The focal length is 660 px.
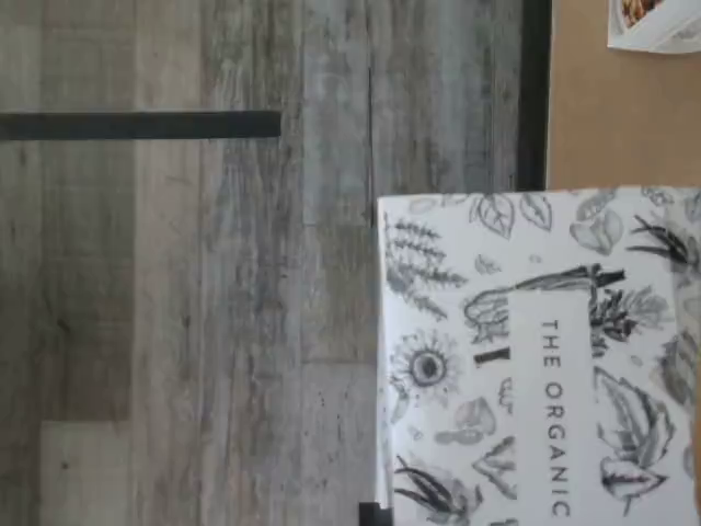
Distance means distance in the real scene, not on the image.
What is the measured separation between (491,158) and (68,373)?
0.33 m

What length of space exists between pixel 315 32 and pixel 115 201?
18.3 cm

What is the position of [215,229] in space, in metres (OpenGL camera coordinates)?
(-0.102, 0.032, -0.465)

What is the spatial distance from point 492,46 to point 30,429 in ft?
1.38

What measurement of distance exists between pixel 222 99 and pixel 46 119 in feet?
0.41

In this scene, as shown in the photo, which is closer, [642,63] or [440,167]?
[642,63]

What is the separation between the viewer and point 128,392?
46.6 centimetres

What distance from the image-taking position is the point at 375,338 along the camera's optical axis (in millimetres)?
466

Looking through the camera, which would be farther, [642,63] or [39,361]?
[39,361]

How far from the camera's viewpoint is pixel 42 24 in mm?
464

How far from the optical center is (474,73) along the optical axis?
46.5 cm

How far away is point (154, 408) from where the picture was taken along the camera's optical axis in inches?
18.35

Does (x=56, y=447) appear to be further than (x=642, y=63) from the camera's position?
Yes

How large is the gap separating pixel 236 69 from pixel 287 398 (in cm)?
23.3

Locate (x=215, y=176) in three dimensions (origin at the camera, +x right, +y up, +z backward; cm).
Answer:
(-10.2, 6.9, -46.5)

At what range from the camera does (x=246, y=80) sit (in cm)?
46.4

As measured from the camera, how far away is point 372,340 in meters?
0.47

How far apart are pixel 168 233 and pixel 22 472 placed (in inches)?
7.68

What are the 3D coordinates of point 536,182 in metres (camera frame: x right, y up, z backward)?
(0.112, 0.059, -0.422)

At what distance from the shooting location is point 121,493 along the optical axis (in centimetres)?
46.5

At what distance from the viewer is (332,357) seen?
18.33 inches
